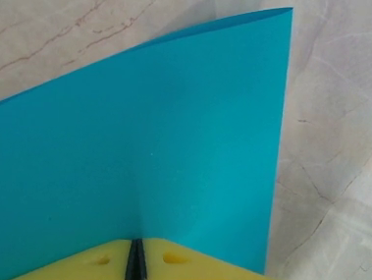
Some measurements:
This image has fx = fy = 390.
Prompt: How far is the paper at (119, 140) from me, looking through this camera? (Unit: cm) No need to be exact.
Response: 8 cm

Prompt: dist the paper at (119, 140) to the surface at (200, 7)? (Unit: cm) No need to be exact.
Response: 3 cm

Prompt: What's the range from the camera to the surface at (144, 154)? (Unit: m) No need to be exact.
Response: 0.08 m

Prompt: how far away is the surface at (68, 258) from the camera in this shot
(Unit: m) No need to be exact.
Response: 0.08 m

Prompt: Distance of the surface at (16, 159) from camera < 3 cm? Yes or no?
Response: no

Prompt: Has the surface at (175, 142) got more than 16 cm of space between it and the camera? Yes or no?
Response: no

